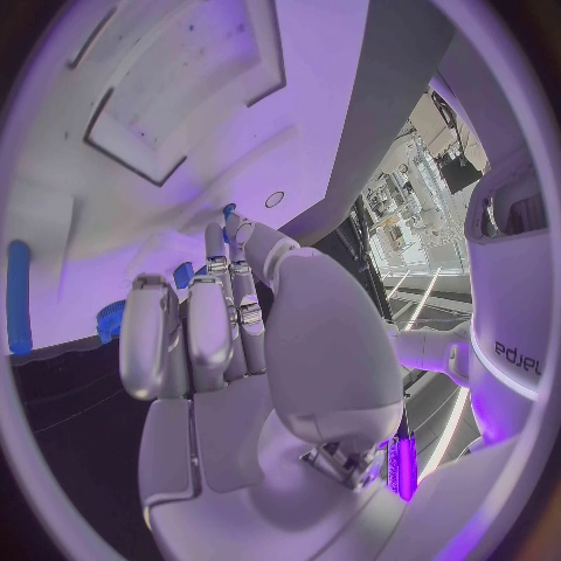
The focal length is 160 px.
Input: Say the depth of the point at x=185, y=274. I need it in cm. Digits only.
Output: 15.7
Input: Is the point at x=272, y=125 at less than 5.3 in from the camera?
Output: Yes
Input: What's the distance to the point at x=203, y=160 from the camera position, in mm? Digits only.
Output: 77
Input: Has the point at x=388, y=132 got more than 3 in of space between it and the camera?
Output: Yes
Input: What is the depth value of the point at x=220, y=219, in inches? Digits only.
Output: 5.4
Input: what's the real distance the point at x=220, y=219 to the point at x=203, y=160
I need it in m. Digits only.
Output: 0.062
